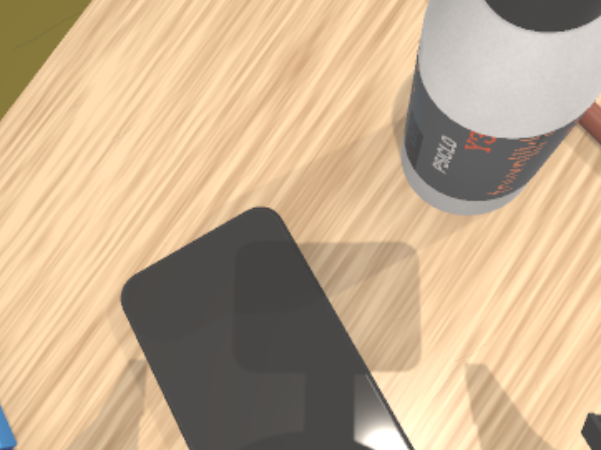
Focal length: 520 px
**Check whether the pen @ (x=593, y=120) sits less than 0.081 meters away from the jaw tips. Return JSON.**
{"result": false}

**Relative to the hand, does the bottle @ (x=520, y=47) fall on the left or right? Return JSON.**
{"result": "right"}

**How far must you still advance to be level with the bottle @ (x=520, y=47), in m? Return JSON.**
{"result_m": 0.057}

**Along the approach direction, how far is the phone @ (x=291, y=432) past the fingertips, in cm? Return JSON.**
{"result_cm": 6.1}

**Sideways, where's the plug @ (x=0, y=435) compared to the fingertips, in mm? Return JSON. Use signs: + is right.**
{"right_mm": -107}

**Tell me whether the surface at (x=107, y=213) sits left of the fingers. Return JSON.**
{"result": true}

